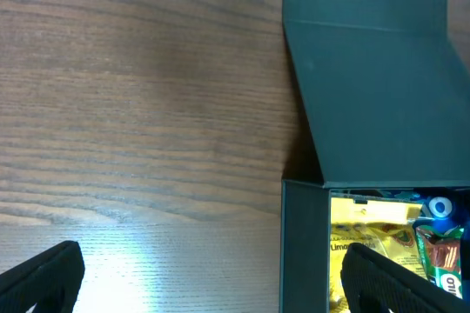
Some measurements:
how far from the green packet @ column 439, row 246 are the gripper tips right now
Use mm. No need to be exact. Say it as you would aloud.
Two hundred forty millimetres.

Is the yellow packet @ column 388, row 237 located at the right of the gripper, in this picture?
Yes.

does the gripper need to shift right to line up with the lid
Yes.

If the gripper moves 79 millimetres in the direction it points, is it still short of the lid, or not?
Yes.

